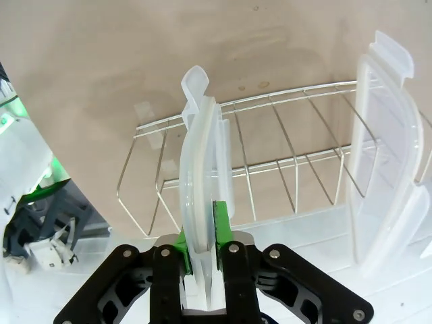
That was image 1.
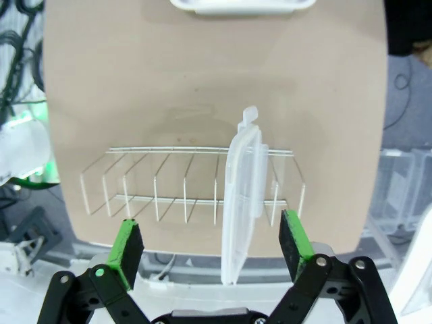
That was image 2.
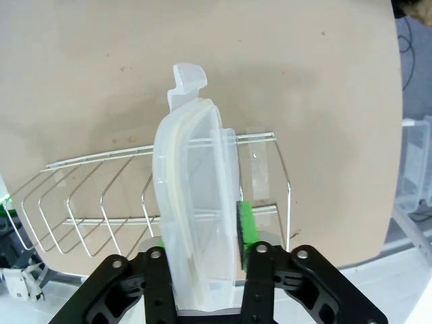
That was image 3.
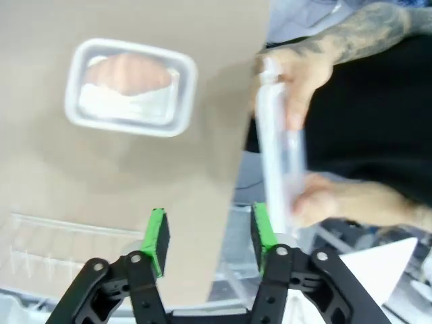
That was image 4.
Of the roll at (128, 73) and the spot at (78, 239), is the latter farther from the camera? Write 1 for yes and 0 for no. 1
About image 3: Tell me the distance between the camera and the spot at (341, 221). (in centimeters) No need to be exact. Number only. 27
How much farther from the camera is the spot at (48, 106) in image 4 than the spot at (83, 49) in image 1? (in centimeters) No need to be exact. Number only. 13
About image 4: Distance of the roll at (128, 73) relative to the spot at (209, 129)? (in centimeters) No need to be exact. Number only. 18
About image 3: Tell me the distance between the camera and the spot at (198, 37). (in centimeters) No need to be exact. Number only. 22
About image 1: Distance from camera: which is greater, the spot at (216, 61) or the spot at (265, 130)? spot at (265, 130)
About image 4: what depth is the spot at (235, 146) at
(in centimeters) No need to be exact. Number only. 47
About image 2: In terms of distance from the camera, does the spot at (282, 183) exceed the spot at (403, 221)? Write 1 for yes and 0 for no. 0
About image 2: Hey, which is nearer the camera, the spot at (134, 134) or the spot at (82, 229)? spot at (134, 134)
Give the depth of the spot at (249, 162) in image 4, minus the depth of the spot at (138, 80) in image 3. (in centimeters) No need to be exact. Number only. 129
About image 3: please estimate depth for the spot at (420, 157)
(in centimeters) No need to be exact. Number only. 101
